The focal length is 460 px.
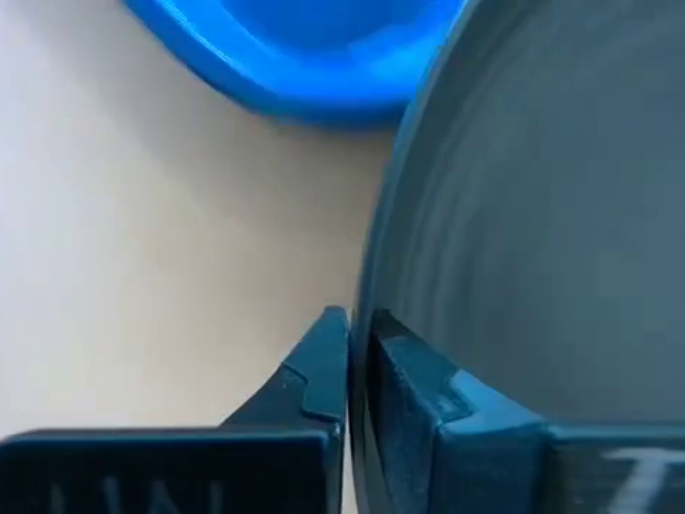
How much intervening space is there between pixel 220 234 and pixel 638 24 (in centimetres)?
13.8

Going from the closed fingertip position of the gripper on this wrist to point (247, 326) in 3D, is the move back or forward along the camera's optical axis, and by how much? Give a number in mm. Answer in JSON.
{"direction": "forward", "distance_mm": 62}

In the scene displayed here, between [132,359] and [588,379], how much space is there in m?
0.154

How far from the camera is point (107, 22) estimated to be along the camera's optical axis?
15.6 cm

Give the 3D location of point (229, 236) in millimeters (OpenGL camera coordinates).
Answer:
(-41, 8, -167)

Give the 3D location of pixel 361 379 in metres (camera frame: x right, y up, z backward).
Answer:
(0.004, -0.025, -0.094)

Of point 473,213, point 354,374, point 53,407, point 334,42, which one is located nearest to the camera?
point 354,374

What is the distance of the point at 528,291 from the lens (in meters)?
0.123

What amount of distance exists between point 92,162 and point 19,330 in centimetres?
7.2

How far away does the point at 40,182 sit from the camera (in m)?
0.164

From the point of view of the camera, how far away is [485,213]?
0.387 ft

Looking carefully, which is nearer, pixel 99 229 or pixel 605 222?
pixel 605 222

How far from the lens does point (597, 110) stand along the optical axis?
12.1 cm

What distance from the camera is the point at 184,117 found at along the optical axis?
16.1cm

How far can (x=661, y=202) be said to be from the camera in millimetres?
128

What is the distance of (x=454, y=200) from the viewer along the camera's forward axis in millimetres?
115

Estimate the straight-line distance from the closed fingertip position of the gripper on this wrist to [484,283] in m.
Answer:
0.035

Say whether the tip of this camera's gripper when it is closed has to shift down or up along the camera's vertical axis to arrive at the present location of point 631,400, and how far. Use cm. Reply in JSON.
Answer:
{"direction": "down", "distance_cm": 2.1}

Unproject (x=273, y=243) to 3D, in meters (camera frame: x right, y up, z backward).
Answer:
(-0.025, 0.005, -0.167)

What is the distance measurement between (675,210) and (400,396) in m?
0.105

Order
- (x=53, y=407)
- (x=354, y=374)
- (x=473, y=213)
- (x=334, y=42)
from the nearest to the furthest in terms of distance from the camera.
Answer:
(x=354, y=374) → (x=473, y=213) → (x=334, y=42) → (x=53, y=407)

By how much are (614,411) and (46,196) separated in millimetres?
198

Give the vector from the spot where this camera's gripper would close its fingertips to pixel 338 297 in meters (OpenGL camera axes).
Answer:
(-0.007, 0.004, -0.060)

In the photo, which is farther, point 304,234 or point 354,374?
point 304,234

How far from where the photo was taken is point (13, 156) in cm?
16.2

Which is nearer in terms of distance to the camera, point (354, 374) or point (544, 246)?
point (354, 374)

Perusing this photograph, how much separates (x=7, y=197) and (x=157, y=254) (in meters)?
0.060
